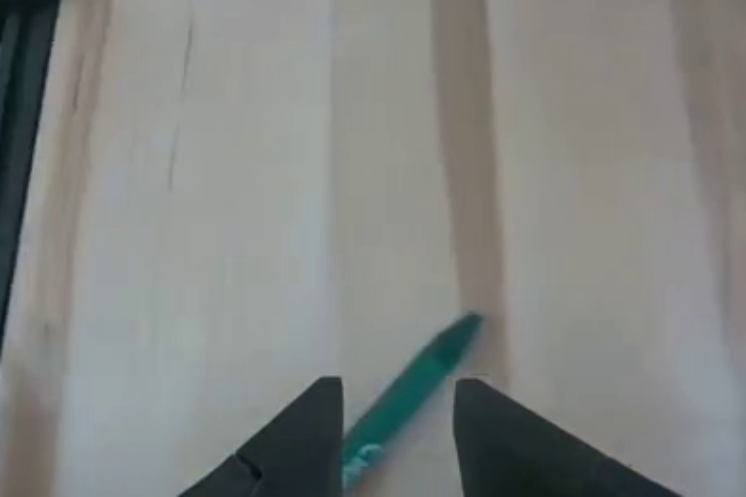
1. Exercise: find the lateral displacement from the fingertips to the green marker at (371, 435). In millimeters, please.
Left 4mm.
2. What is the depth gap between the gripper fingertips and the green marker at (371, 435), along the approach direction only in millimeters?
Roughly 21mm.
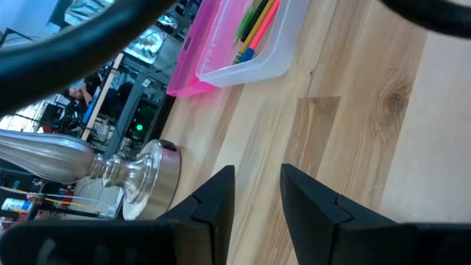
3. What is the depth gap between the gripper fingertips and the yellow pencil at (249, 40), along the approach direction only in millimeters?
Roughly 208mm.
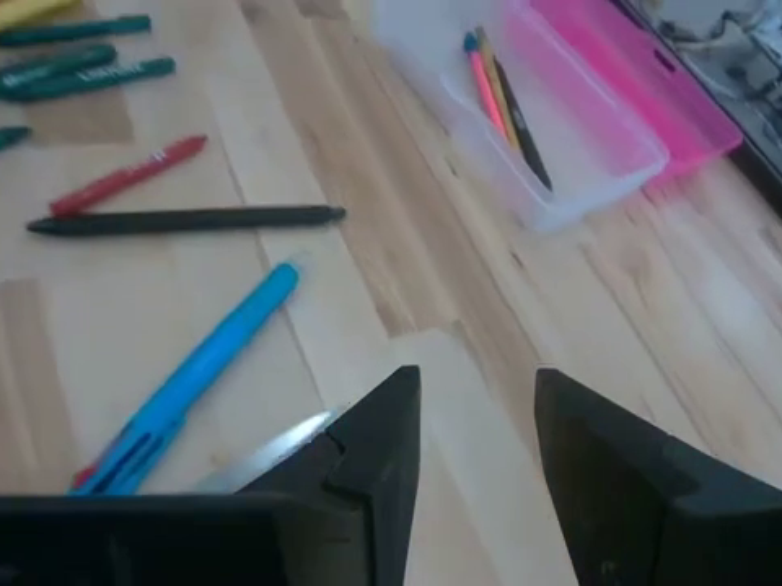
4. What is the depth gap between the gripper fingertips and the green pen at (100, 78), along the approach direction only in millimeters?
Roughly 212mm.
